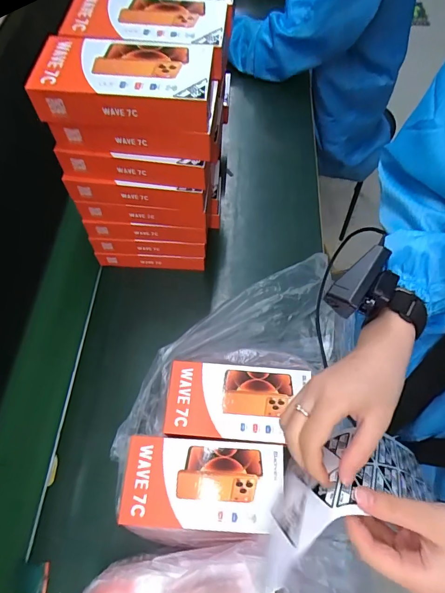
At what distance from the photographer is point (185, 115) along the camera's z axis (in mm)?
381

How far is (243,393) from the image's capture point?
459mm

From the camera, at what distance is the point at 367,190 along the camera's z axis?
1460 millimetres

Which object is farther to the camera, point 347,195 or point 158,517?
point 347,195

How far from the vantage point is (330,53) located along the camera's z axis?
0.803 meters

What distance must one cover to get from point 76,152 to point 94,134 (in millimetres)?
40

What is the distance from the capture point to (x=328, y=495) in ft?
0.928

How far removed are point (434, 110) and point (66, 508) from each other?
593 mm

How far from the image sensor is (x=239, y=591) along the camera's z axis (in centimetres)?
32.2

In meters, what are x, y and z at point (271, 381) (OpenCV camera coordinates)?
(0.063, 0.110, 0.466)

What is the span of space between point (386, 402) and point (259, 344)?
0.839 ft

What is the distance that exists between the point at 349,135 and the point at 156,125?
2.786ft

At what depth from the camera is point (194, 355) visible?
0.508 m

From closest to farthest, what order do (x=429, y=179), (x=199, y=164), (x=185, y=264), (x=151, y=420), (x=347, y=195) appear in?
(x=429, y=179) < (x=199, y=164) < (x=151, y=420) < (x=185, y=264) < (x=347, y=195)

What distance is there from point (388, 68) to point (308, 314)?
790mm

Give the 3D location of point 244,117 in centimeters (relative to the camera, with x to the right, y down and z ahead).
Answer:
(4.7, -39.3, 79.2)

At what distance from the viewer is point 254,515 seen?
396 mm

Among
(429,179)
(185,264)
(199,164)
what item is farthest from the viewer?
(185,264)

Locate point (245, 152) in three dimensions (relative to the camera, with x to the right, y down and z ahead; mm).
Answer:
(48, -303, 761)

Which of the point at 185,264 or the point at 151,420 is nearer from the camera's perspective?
the point at 151,420

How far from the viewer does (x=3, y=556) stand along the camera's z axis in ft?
2.015

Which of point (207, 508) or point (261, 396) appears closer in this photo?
point (207, 508)

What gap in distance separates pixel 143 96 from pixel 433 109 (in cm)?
27.5
